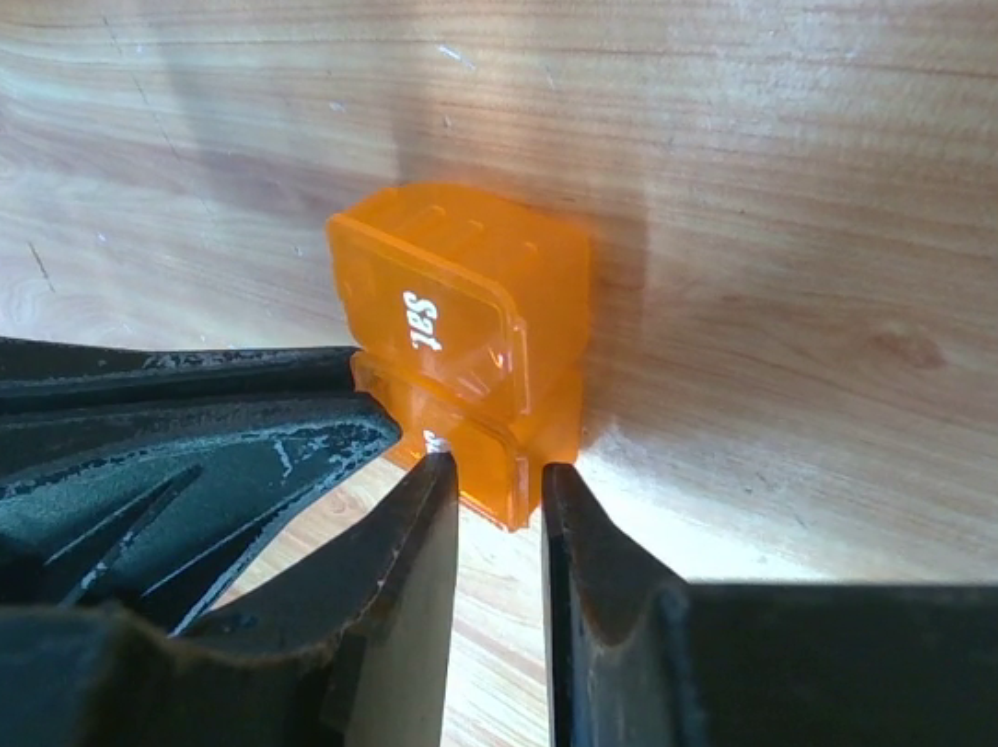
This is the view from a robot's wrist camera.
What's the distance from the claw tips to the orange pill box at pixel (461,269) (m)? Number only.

0.047

